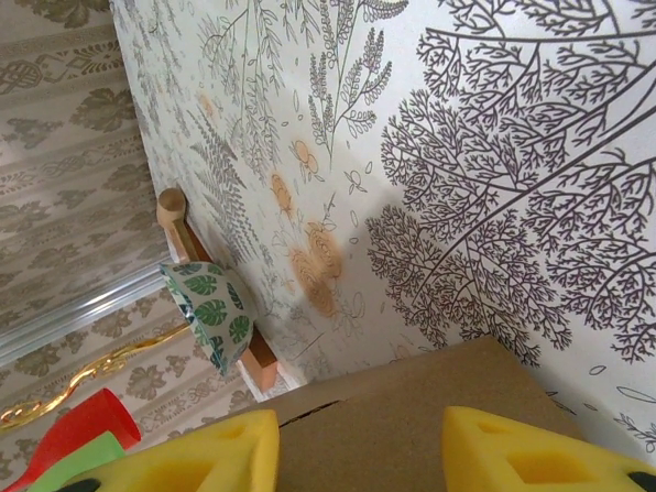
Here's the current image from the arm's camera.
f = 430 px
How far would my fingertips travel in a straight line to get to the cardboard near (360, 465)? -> Distance is 0.016 m.
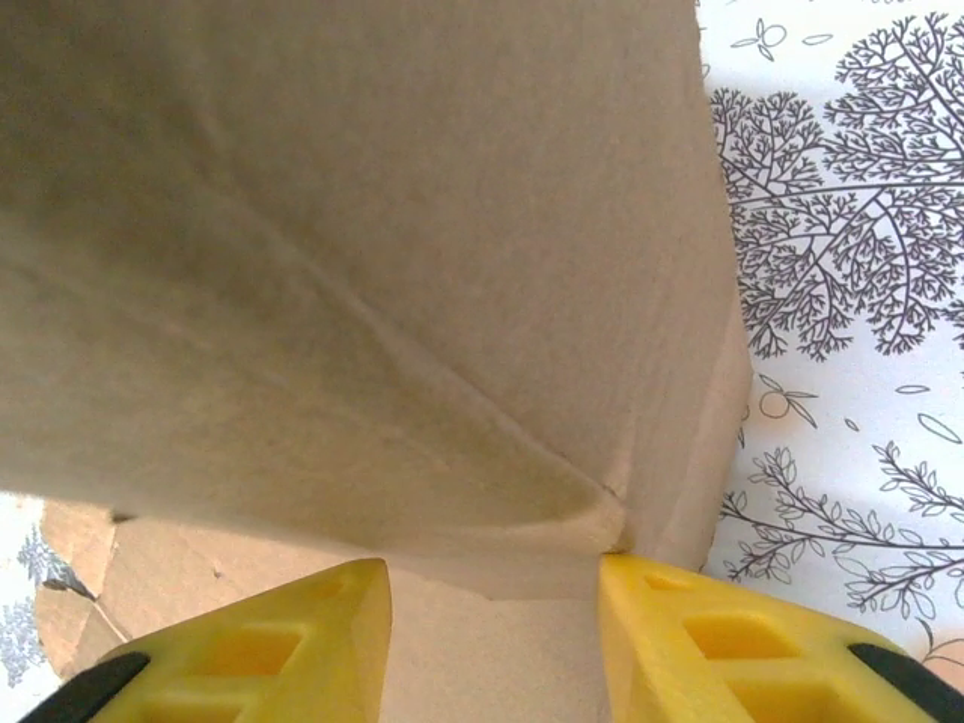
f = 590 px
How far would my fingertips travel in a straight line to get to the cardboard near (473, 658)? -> Distance is 0.109 m.
